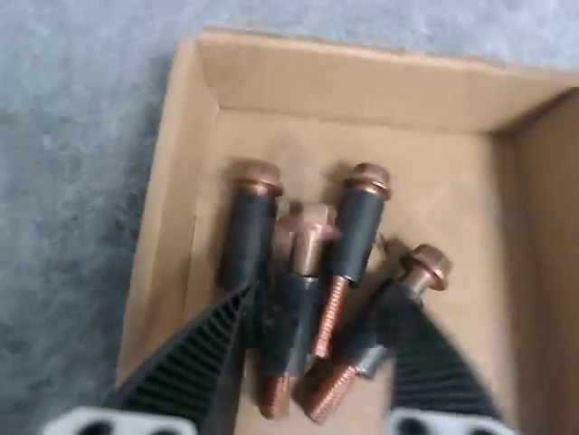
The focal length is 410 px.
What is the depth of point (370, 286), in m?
0.16
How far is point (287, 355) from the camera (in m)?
0.14
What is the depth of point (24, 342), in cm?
14.4
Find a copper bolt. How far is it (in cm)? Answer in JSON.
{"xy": [327, 399], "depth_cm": 13.7}
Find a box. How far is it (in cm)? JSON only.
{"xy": [475, 138], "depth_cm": 18.5}
